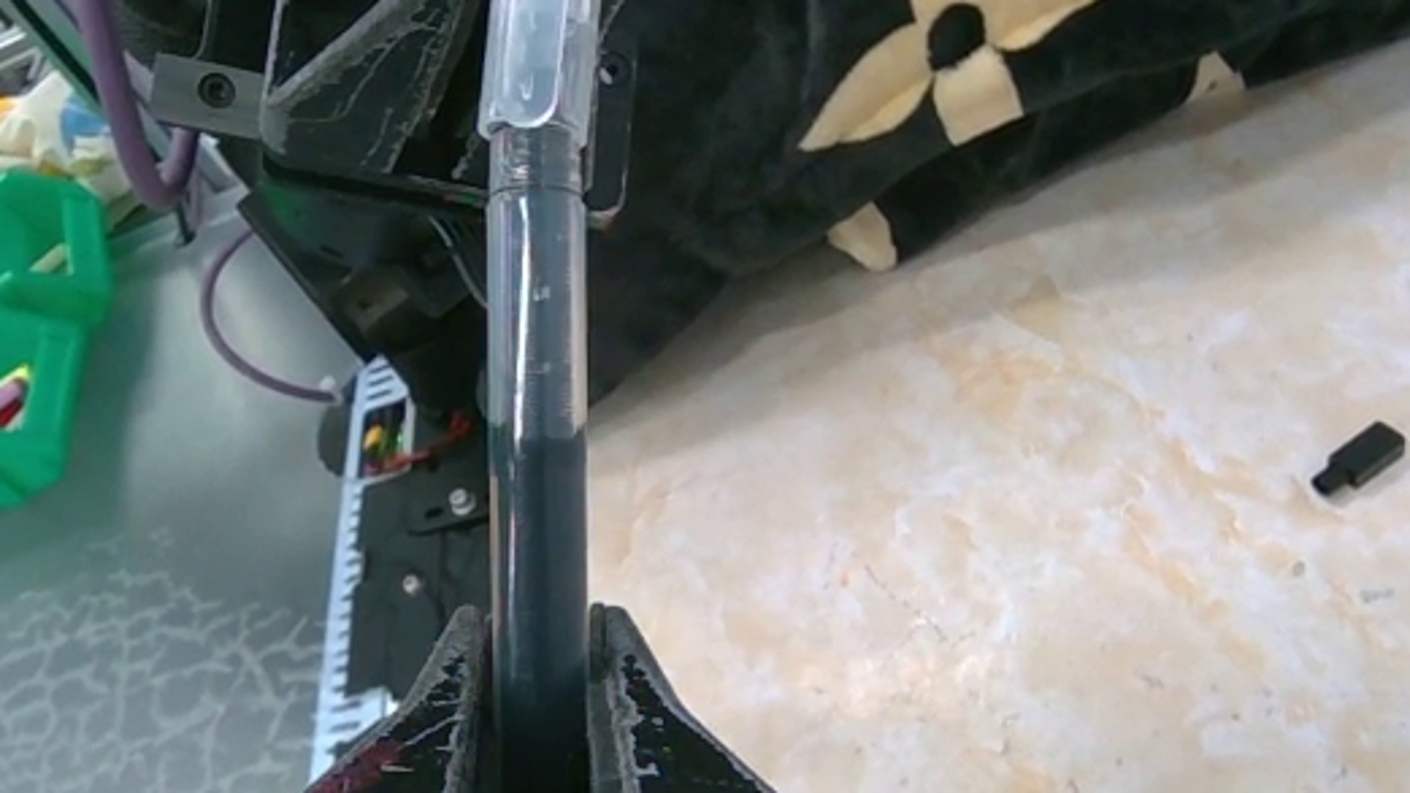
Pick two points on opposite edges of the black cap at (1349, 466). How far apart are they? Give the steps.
Real size ~ 3.7 cm
Opposite edges: (1316, 491), (1397, 433)
Apparent size = sqrt((1397 - 1316)**2 + (491 - 433)**2) = 100 px
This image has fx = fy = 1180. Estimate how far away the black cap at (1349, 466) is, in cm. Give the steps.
Distance from the camera = focal length * real size / apparent size = 1180 * 3.7 / 100 = 43.7 cm
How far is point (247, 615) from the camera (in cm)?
63.5
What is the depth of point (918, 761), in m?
0.449
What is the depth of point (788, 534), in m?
0.531
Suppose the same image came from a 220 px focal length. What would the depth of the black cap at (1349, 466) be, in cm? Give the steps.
Distance from the camera = focal length * real size / apparent size = 220 * 3.7 / 100 = 8.1 cm
